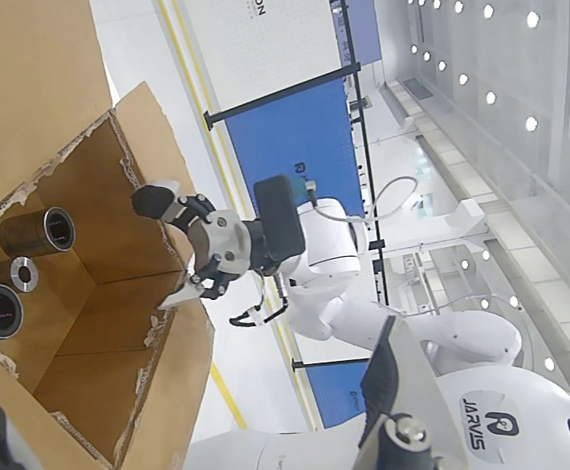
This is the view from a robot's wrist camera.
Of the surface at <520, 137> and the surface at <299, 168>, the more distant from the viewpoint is the surface at <520, 137>.
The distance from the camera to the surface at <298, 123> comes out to 3.06 metres.
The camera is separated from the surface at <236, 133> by 3.14 metres.
